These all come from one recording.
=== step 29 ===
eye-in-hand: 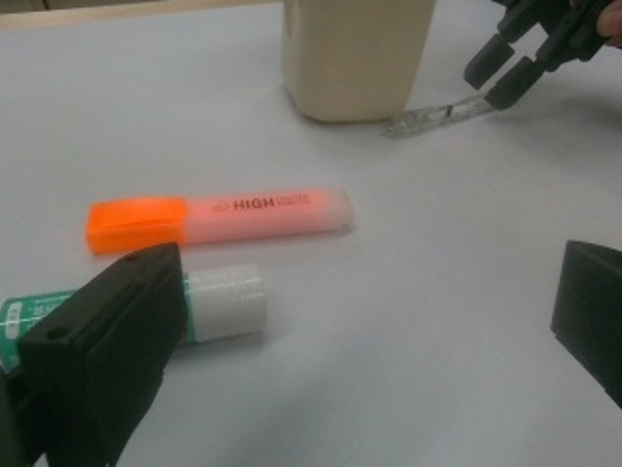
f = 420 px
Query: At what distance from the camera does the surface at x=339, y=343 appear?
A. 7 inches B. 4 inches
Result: A
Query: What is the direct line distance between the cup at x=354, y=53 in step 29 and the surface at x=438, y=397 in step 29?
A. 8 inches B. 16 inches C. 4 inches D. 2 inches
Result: A
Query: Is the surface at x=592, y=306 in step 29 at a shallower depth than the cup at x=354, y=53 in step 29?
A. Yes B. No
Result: A
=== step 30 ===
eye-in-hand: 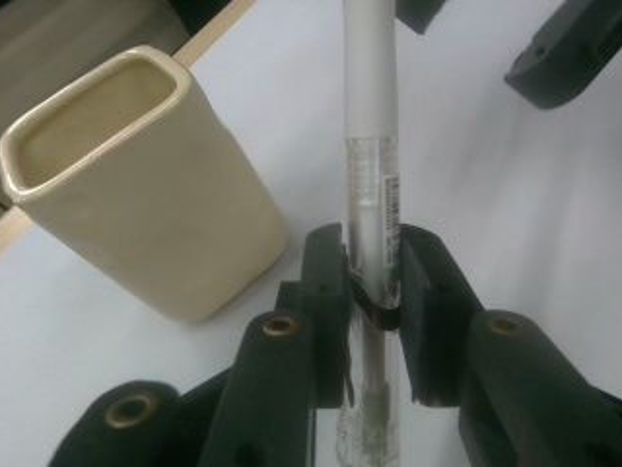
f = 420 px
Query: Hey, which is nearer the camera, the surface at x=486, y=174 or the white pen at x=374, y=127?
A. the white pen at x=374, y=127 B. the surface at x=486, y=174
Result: A
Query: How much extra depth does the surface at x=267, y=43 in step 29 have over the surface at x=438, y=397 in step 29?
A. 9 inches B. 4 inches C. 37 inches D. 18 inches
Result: A
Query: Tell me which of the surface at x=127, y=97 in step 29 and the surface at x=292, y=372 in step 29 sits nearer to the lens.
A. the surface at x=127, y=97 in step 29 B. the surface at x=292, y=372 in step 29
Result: B
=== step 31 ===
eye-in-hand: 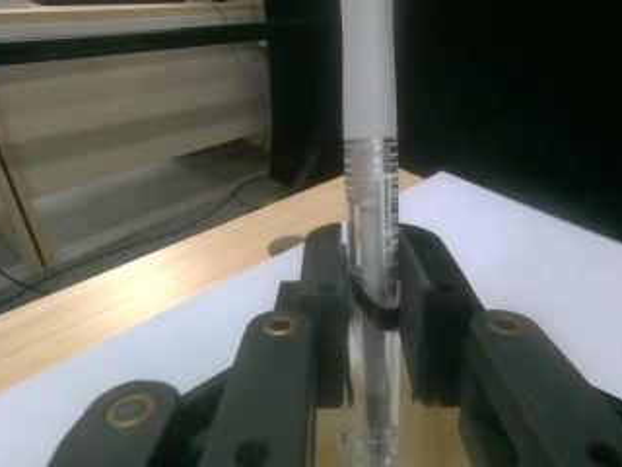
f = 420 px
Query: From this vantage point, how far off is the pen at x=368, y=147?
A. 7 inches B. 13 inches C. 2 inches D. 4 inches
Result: D
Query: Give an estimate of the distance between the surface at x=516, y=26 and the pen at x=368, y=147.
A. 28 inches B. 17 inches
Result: A
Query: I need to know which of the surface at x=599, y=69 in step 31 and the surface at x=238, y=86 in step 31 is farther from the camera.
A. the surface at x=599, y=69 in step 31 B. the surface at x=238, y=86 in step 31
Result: B
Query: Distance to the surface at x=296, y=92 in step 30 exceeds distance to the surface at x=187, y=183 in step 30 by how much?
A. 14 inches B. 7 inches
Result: B
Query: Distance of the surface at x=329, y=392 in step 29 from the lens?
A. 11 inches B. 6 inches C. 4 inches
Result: B
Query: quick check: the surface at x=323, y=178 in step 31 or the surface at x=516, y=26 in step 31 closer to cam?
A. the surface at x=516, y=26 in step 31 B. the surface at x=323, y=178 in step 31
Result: A
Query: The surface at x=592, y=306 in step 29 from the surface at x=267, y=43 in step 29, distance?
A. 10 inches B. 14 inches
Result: B
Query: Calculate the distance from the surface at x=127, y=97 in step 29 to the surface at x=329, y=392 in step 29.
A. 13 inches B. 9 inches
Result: B
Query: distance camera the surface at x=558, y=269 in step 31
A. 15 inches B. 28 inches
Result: A
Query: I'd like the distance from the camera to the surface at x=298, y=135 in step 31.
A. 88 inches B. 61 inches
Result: B
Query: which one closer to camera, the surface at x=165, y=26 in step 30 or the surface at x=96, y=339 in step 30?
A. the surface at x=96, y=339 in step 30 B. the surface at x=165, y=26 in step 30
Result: A
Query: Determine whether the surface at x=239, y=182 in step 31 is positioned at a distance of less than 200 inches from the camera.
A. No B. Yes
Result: B
